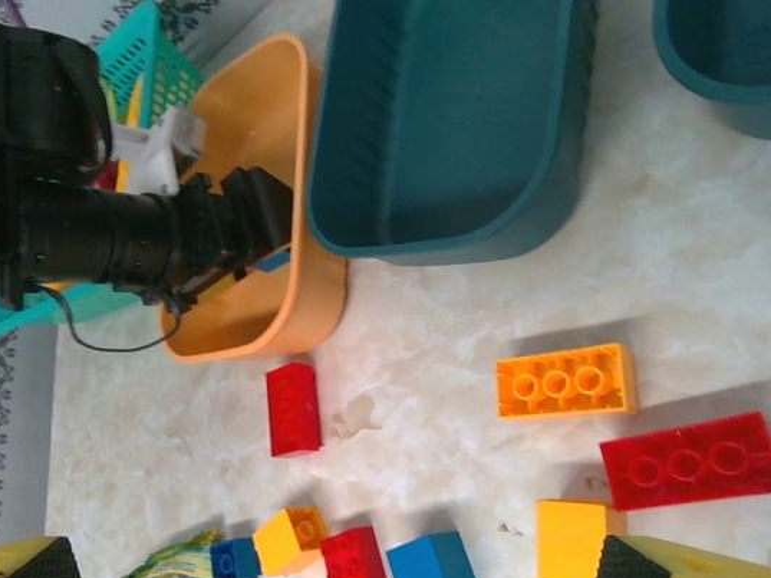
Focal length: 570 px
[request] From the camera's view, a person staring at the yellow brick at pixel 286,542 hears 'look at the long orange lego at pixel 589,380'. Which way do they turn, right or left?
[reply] Right
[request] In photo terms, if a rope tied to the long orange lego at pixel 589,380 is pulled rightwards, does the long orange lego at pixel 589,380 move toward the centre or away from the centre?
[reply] Away from the centre
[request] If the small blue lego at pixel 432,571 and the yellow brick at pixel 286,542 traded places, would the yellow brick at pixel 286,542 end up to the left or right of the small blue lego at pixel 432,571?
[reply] Right
